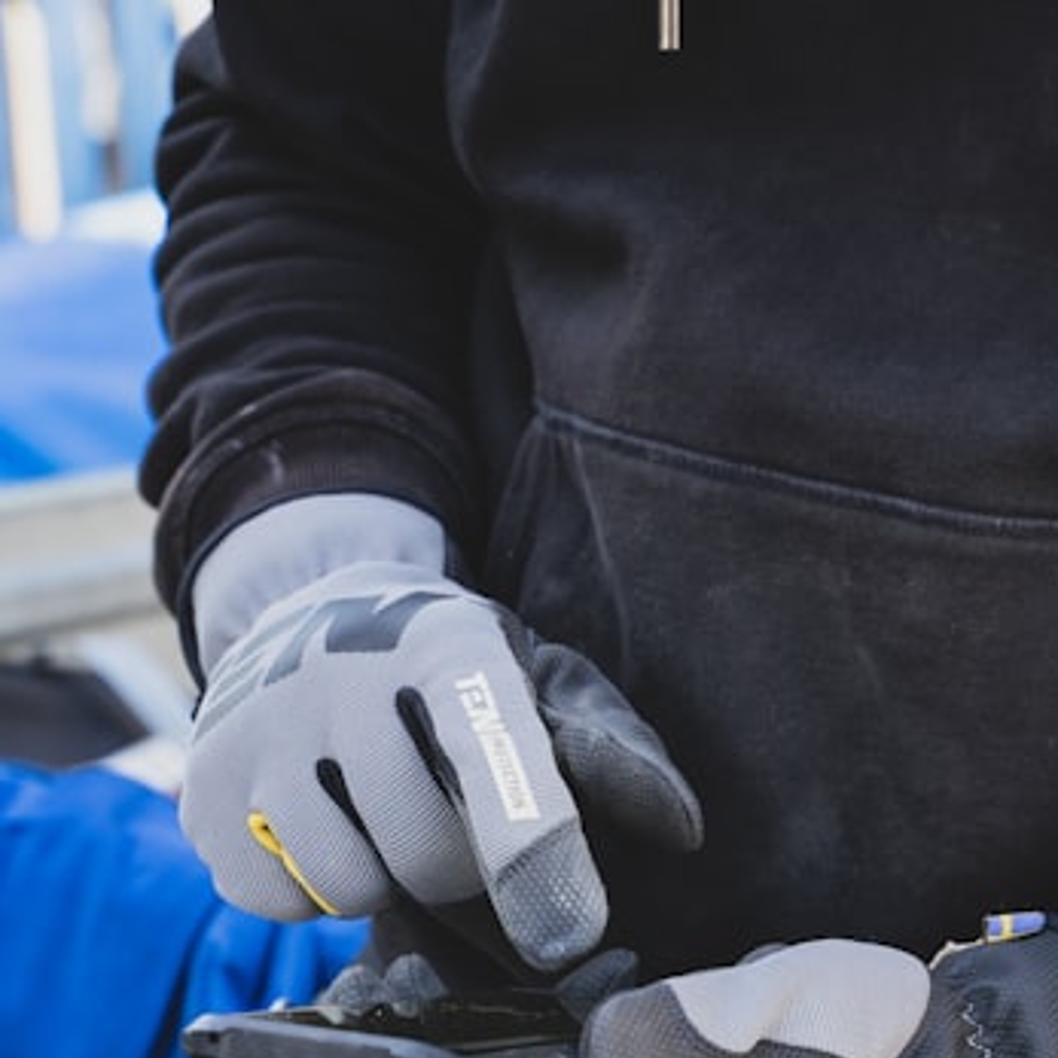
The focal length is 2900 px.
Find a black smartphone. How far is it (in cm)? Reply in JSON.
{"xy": [400, 1044], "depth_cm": 66.7}
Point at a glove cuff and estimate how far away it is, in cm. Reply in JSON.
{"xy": [300, 559], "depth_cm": 87.6}
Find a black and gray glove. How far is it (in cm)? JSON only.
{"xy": [413, 748], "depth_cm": 76.4}
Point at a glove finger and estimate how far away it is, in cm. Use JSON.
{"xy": [504, 782], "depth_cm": 73.3}
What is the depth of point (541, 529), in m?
0.86
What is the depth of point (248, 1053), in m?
0.68
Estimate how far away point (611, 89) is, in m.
0.80
